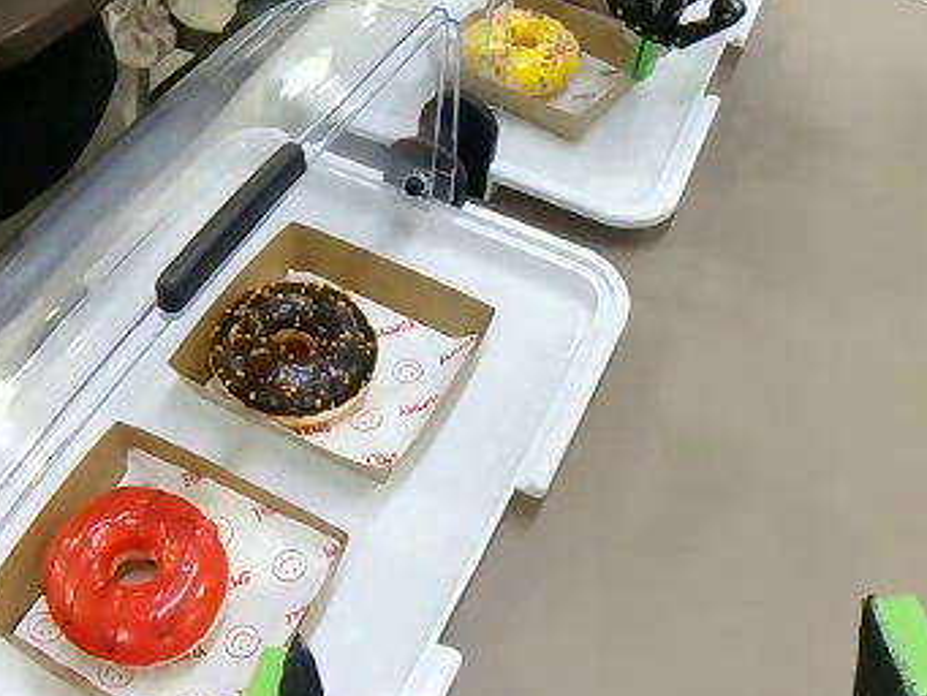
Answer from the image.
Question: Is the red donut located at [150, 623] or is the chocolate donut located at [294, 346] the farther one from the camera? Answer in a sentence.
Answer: Of the red donut located at [150, 623] and the chocolate donut located at [294, 346], the more remote from the camera is the chocolate donut.

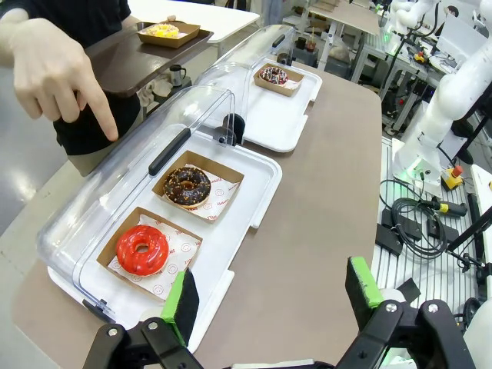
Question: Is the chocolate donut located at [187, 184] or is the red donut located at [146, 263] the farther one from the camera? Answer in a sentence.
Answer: Of the chocolate donut located at [187, 184] and the red donut located at [146, 263], the more remote from the camera is the chocolate donut.

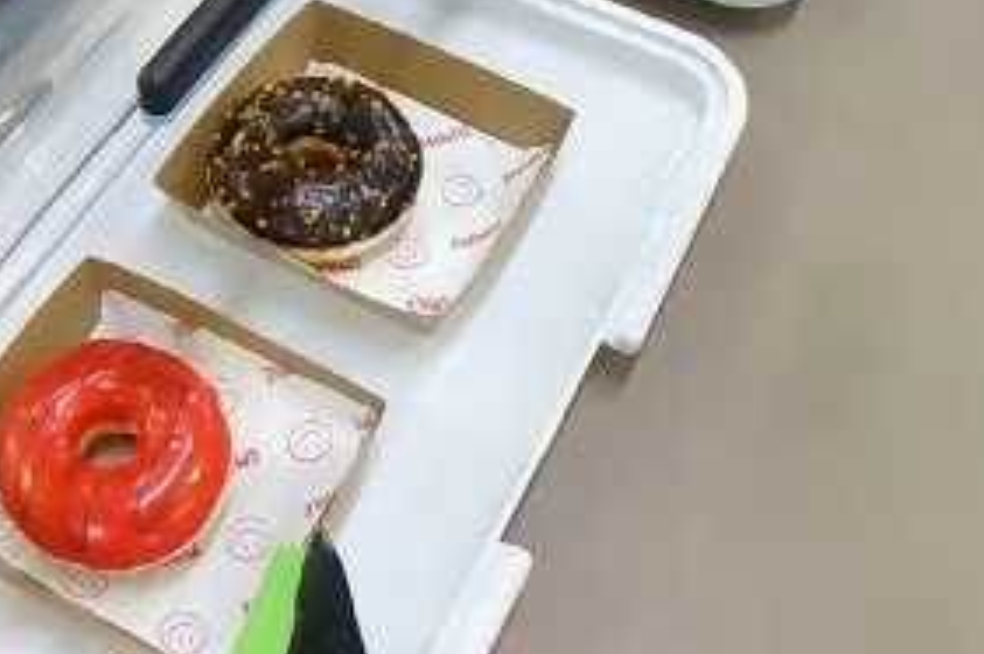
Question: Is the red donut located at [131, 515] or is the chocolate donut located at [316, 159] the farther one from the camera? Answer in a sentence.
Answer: Of the red donut located at [131, 515] and the chocolate donut located at [316, 159], the more remote from the camera is the chocolate donut.

